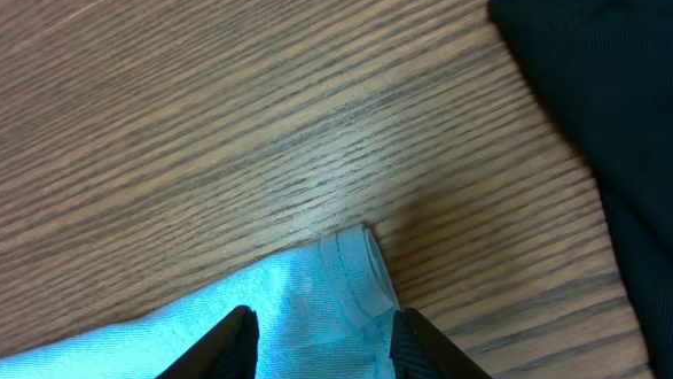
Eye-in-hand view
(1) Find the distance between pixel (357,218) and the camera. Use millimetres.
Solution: 133 mm
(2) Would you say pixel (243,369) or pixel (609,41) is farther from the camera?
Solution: pixel (609,41)
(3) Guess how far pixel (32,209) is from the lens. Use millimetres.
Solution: 149 mm
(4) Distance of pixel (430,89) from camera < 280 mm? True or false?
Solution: true
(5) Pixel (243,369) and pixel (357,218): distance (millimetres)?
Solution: 65 mm
